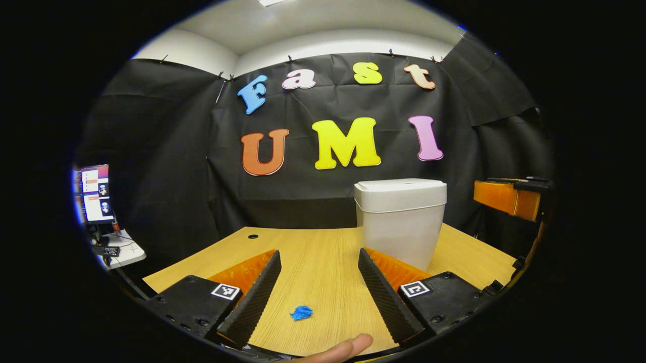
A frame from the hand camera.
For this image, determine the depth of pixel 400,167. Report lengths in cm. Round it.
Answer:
88 centimeters or so.
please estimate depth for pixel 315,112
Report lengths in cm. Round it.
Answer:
The camera is 91 centimeters from pixel 315,112.
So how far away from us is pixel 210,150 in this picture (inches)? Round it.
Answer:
36 inches or so.
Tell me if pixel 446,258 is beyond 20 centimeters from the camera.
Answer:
Yes
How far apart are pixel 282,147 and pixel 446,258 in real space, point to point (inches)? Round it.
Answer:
Straight line: 40 inches.
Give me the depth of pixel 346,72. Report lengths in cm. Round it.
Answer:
Somewhere near 89 centimeters.
